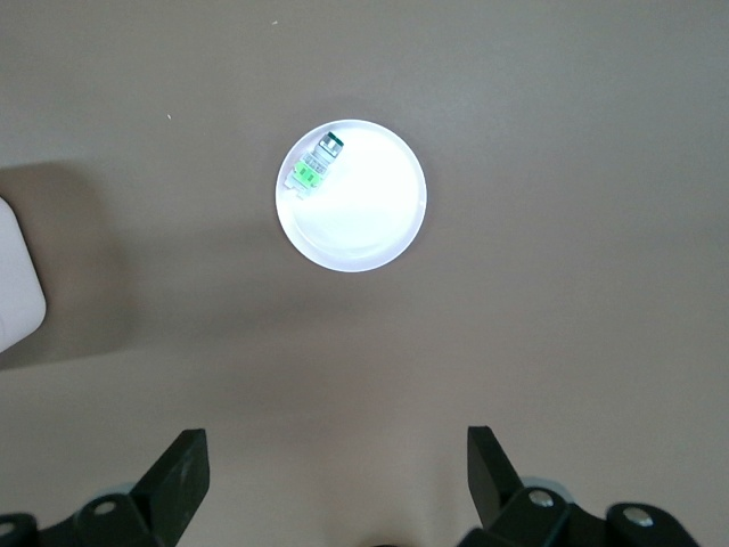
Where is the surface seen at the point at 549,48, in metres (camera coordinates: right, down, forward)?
(0.216, -0.268, 0.517)

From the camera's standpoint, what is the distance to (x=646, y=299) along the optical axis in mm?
594

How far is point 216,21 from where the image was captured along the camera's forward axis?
1.653ft

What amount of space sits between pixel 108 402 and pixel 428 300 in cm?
47.0

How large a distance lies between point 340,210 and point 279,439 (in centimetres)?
34.1

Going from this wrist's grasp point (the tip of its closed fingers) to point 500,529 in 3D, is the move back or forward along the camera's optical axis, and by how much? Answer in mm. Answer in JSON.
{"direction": "back", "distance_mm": 72}

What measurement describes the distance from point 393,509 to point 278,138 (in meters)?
0.560

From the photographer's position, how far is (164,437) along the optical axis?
629 mm

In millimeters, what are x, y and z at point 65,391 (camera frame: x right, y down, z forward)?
(-422, 162, 610)

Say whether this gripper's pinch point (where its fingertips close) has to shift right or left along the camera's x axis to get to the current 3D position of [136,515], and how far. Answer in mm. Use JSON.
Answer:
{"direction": "left", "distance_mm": 43}

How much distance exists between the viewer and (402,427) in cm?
63.4

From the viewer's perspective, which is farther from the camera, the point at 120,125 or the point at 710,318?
the point at 710,318

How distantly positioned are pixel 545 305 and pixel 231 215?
1.409 ft

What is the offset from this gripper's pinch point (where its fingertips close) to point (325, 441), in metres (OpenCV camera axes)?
(-0.050, 0.181, 0.472)

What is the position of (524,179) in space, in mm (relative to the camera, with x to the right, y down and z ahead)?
(198, -121, 553)

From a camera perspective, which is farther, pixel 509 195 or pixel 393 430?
pixel 393 430

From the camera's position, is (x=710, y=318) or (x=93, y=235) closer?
(x=93, y=235)

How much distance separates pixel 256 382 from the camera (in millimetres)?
612

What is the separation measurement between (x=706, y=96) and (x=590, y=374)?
381 millimetres

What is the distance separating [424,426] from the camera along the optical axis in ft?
2.079

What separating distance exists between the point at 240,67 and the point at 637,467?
784 mm

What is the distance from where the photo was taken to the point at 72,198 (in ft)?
1.801

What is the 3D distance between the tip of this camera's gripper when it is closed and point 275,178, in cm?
43.7

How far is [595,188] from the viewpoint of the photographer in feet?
1.828

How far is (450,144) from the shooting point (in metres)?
0.541
